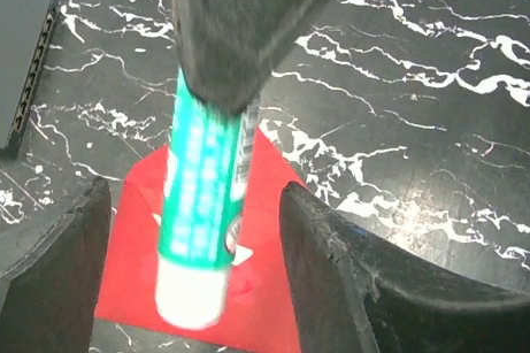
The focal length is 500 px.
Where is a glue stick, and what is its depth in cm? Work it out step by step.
Pixel: (210, 143)
Edges: (164, 198), (242, 208)
Apparent span = √((242 − 164)² + (208 − 198)²) = 79 px
Actual span ≈ 1.8 cm
Depth = focal length × actual span ÷ apparent span = 500 × 1.8 ÷ 79 = 11.4 cm
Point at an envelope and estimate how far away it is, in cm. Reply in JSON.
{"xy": [254, 329], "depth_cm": 37.4}
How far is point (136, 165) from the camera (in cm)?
42.9
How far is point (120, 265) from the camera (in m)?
0.400
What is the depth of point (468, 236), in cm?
39.2
